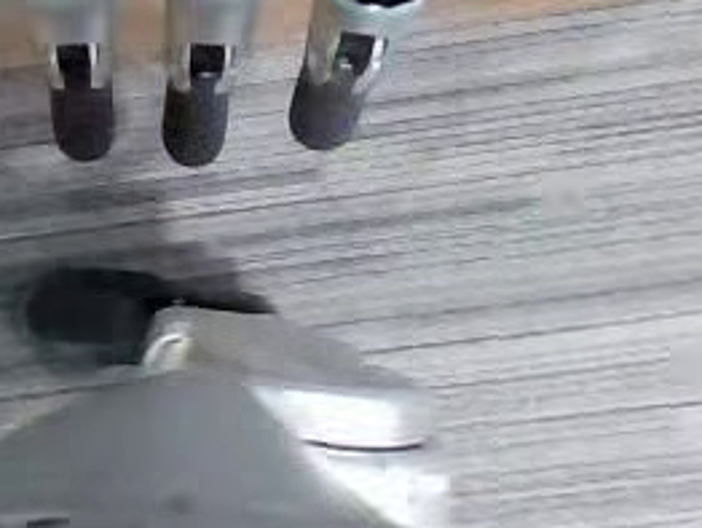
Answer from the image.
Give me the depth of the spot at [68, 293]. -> About 22.6 inches.
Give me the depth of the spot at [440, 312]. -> About 26.6 inches.
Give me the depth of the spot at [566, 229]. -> About 27.6 inches.
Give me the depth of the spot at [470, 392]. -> About 27.0 inches.
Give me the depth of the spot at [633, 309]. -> About 28.1 inches.
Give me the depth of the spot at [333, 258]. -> About 25.9 inches.
